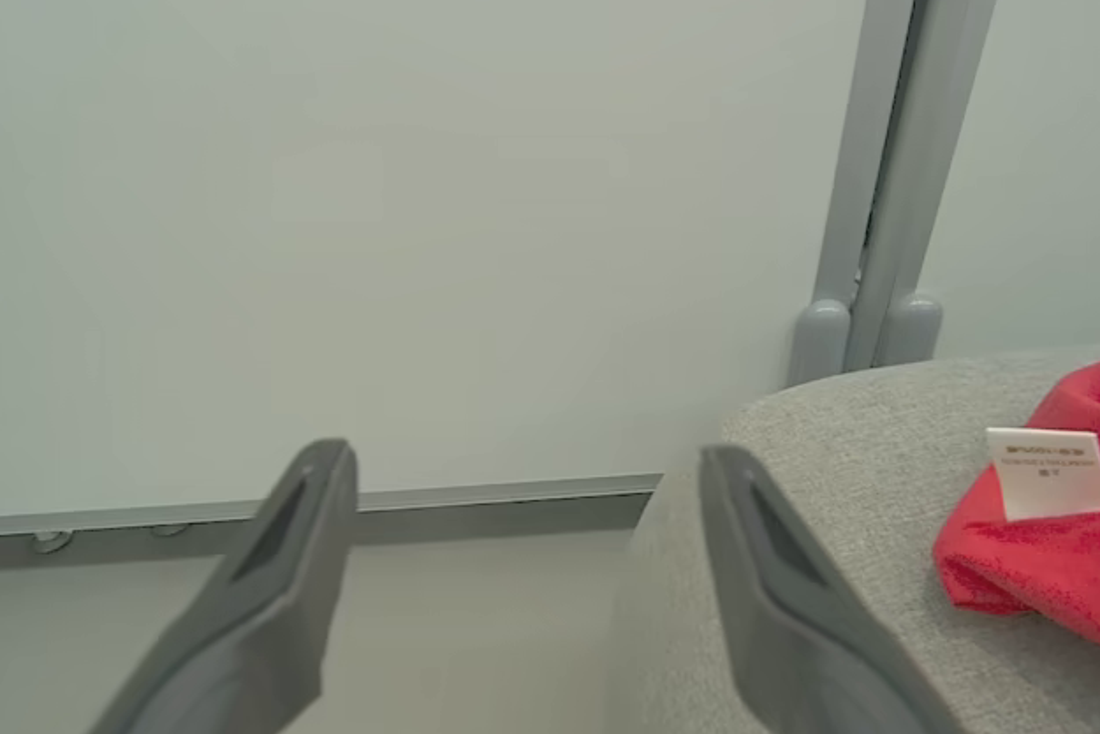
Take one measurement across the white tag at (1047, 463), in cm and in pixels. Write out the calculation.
Physical span ≈ 2.3 cm
Opposite edges: (1044, 430), (1052, 516)
Span in the image = sqrt((1052 - 1044)^2 + (516 - 430)^2) = 86 px
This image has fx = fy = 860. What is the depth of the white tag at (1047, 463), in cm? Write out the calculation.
Distance = focal length * physical span / span in the image = 860 * 2.3 / 86 = 23.0 cm
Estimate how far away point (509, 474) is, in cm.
71.1
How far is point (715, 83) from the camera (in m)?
0.545
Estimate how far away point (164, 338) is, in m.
0.624
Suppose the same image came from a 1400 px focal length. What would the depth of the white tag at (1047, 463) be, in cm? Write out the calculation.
Distance = focal length * physical span / span in the image = 1400 * 2.3 / 86 = 37.4 cm
